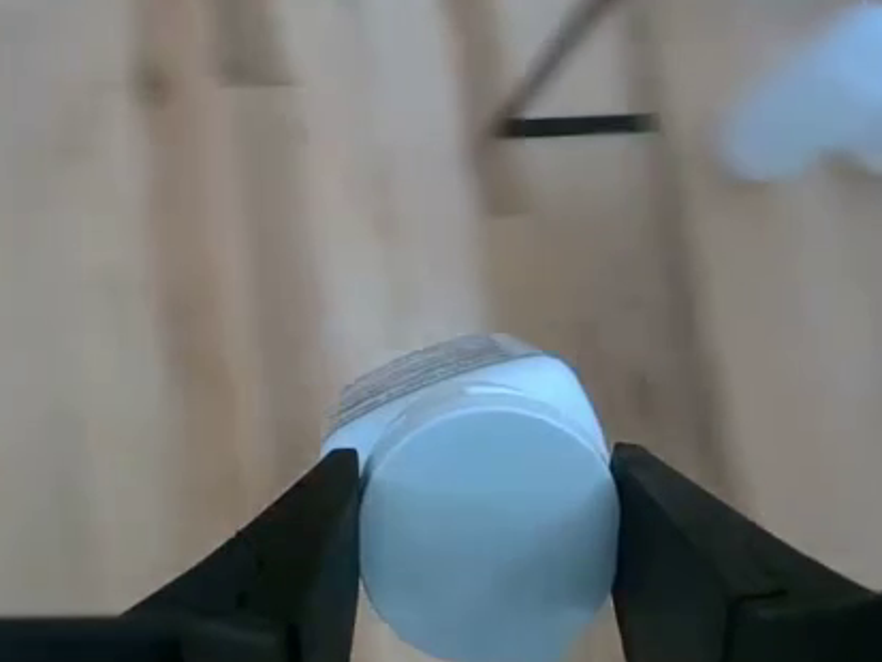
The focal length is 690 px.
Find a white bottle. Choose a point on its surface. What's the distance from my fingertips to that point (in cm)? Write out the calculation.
Where the fingertips would meet: at (463, 483), depth ≈ 10.9 cm
White bottle: at (861, 73), depth ≈ 19.7 cm
Ahead = object depth - fingertip depth = 19.7 - 10.9 = 8.8 cm
Right of the fingertips ≈ 12.4 cm
Down from the fingertips ≈ -10.3 cm
Straight-line distance = sqrt(ahead^2 + right^2 + down^2) = sqrt(8.8^2 + 12.4^2 + (-10.3)^2) = 18.4 cm
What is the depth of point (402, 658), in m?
0.346
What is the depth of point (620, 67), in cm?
42.1
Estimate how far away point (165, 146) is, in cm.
36.0
